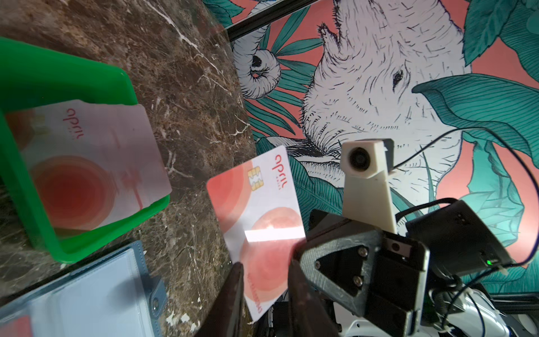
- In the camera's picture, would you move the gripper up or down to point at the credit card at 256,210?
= up
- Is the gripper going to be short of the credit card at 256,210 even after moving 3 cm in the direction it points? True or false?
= False.
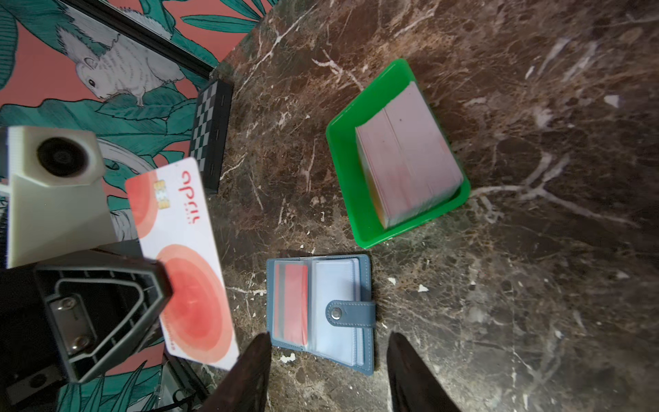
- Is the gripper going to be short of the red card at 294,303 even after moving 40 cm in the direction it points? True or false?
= False.
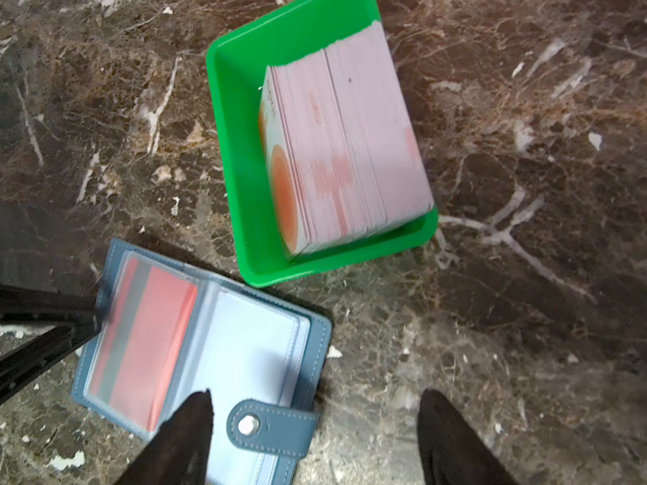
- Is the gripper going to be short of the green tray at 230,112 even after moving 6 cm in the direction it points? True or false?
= True.
